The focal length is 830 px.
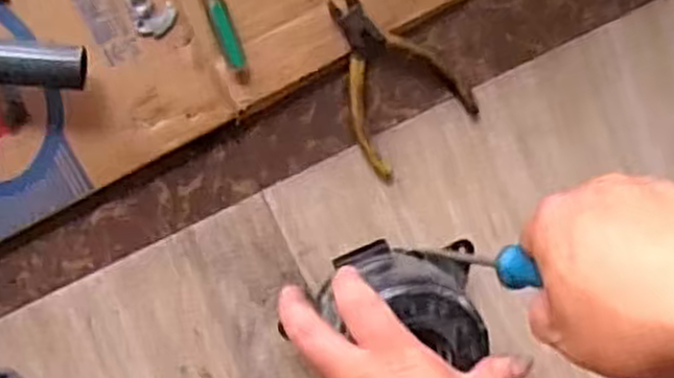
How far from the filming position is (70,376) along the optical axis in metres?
0.530

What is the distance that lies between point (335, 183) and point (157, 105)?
0.126m

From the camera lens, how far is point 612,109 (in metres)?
0.567

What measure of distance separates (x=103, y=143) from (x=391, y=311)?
7.96 inches

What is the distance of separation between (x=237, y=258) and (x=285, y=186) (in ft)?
0.185

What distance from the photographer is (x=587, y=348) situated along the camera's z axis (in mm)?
319

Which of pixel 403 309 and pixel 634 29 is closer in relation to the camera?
pixel 403 309

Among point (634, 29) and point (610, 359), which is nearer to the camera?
point (610, 359)

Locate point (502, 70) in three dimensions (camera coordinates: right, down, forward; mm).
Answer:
(107, -78, 551)

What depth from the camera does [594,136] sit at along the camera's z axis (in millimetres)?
567

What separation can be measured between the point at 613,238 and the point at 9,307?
37.6cm

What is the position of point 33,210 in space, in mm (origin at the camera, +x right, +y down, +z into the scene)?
(-190, 13, 506)

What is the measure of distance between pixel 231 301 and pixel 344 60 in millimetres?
172

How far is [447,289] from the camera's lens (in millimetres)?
489

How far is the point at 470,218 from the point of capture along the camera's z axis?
1.840 ft

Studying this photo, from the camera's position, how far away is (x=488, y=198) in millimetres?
561

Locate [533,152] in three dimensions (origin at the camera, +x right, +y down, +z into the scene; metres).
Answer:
(0.130, -0.024, 0.562)

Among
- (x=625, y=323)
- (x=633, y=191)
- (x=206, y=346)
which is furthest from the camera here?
(x=206, y=346)

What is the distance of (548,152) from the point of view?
0.563 metres

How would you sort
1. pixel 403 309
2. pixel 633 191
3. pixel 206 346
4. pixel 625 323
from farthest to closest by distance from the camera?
pixel 206 346, pixel 403 309, pixel 633 191, pixel 625 323

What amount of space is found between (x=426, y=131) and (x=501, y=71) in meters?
0.062

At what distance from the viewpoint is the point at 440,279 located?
1.612ft
